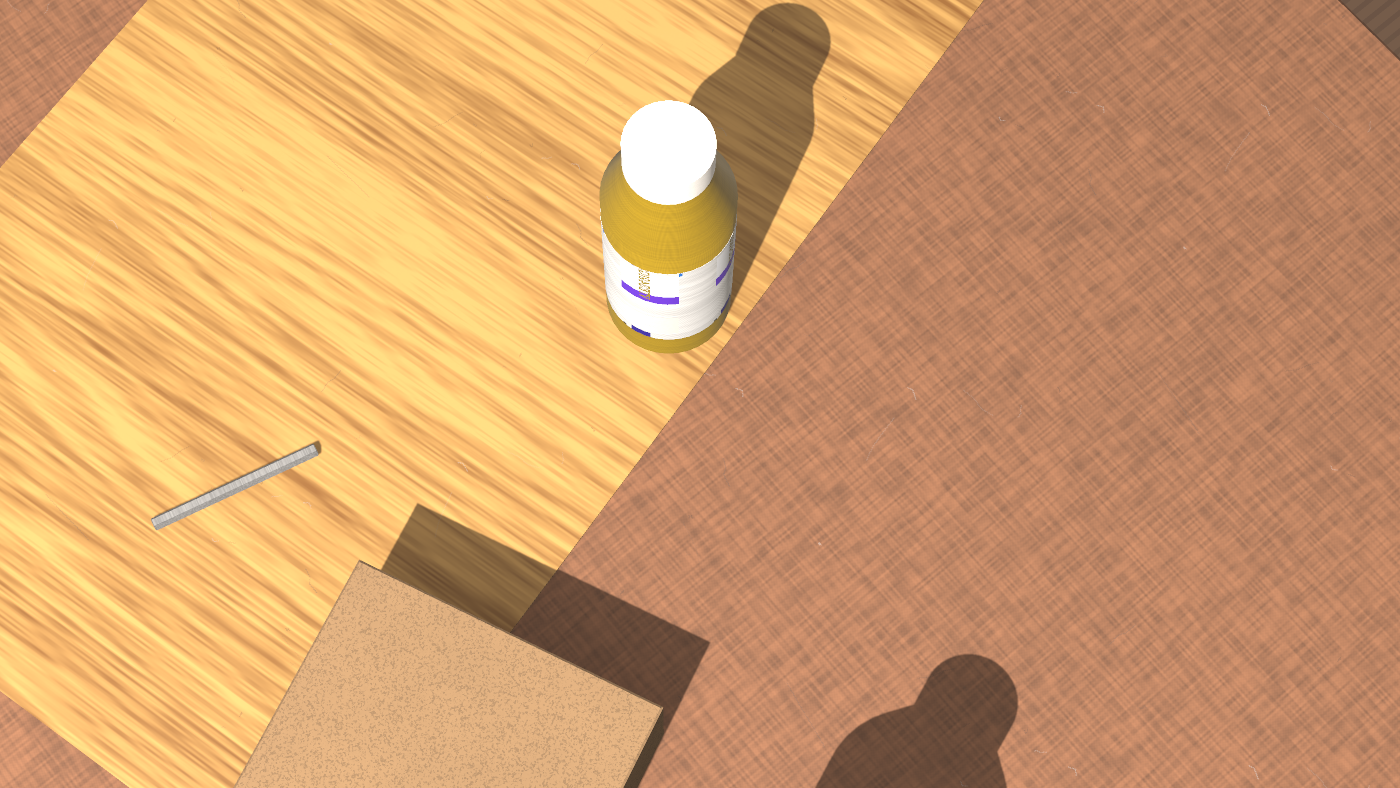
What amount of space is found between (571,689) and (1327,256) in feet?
1.073

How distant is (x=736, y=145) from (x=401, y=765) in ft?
0.881

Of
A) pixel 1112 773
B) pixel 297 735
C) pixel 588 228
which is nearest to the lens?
pixel 297 735

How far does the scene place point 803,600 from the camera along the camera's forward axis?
2.714 feet

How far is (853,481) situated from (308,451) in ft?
0.635

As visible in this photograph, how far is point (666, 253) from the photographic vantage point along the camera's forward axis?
2.515 ft

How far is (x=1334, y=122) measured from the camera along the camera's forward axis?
0.889m

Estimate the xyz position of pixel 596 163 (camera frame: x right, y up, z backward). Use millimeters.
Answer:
(-38, 86, -879)

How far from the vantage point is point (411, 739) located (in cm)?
76.0

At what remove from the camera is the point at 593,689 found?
0.765 metres

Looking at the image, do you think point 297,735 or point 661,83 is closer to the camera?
point 297,735

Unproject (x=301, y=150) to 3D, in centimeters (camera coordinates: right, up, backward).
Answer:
(-14.8, 9.0, -87.9)

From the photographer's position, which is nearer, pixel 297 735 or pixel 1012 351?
pixel 297 735

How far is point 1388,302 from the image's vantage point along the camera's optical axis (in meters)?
0.866

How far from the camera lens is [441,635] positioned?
77.1cm

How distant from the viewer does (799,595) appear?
0.828 meters

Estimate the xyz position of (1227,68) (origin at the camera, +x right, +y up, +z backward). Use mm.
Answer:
(200, 123, -895)

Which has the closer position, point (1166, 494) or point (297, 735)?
point (297, 735)

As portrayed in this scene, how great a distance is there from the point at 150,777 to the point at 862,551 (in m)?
0.257

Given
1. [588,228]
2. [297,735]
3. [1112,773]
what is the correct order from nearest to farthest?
1. [297,735]
2. [1112,773]
3. [588,228]

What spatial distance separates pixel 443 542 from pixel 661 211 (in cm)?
15.7

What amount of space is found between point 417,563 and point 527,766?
103 millimetres

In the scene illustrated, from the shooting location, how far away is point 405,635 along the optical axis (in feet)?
2.528
